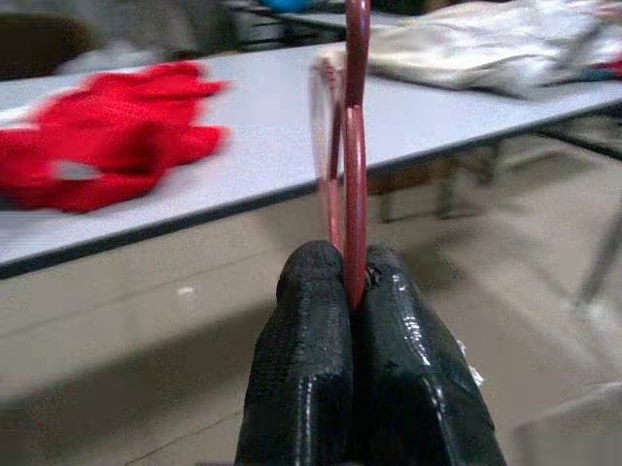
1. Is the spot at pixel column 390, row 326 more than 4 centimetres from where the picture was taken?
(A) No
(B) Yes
(B)
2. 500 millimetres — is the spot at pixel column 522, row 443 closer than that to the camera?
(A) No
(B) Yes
(A)
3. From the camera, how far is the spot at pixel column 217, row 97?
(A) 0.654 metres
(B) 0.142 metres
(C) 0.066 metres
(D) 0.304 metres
(A)
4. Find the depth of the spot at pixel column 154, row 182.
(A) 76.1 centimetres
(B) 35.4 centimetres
(B)
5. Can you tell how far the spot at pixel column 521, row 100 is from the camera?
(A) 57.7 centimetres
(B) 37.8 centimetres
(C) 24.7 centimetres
(A)
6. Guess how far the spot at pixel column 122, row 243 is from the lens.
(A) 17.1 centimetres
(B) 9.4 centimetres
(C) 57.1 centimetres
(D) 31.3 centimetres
(D)
